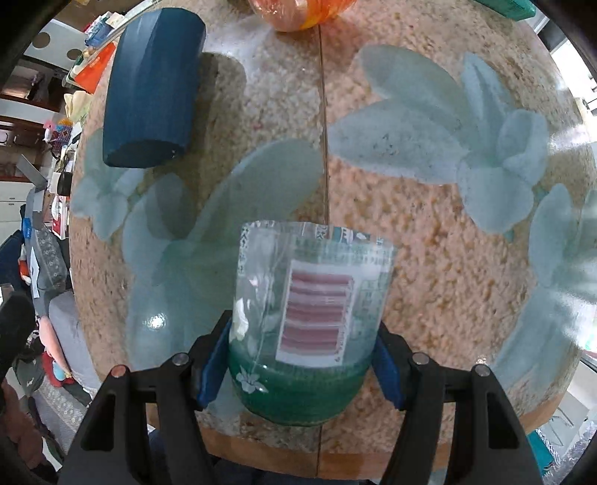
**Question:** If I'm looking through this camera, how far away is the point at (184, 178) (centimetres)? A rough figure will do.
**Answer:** Approximately 14 cm.

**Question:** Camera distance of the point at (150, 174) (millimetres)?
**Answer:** Approximately 145 mm.

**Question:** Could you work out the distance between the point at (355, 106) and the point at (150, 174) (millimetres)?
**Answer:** Approximately 157 mm.

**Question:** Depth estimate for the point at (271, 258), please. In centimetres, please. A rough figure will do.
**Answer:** Approximately 7 cm.

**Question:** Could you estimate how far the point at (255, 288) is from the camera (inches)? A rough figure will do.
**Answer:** Approximately 3 in.

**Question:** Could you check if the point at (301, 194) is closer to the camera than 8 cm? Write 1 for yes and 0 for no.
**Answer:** 0

